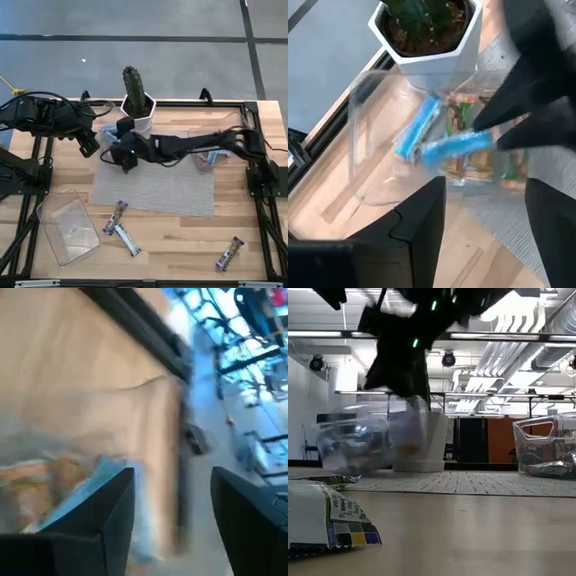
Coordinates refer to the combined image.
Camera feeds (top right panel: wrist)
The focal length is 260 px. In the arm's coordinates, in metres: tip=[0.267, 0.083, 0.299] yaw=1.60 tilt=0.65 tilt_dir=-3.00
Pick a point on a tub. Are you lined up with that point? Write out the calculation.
Tub: pixel (369, 137)
Going straight down, the gripper lands at: (491, 217)
Gap right in the image ≈ -0.213 m
Gap up in the image ≈ 0.137 m
Image right, in the arm's axes = (cos(yaw), sin(yaw)) = (cos(1.60), sin(1.60)) = (-0.029, 1.000)
Image up, in the arm's axes = (-sin(yaw), cos(yaw)) = (-1.000, -0.029)
Move = gap right × image right + gap up × image up = -0.213 × (-0.029, 1.000) + 0.137 × (-1.000, -0.029) = (-0.131, -0.217) m
New position = tip + move = (0.267, 0.083) + (-0.131, -0.217) = (0.136, -0.134) m
Distance to move = √((-0.131)² + (-0.217)²) = 0.253 m
Lined up (within 0.02 m)? 0.253 ≥ 0.02, so no
